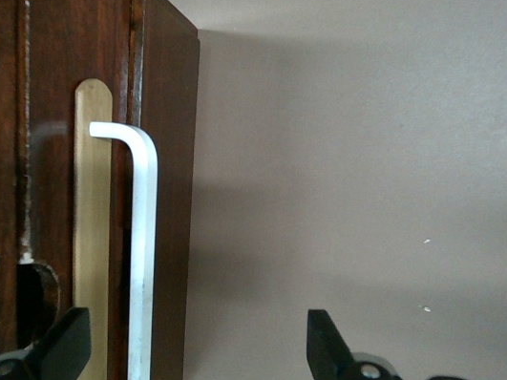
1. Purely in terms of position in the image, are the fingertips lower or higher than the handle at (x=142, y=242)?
lower
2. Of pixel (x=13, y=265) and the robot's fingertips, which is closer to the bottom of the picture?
the robot's fingertips
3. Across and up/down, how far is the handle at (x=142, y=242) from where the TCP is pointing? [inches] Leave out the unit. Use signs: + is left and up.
(+1.1, +1.4)
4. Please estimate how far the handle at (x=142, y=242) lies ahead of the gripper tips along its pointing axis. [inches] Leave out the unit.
0.7
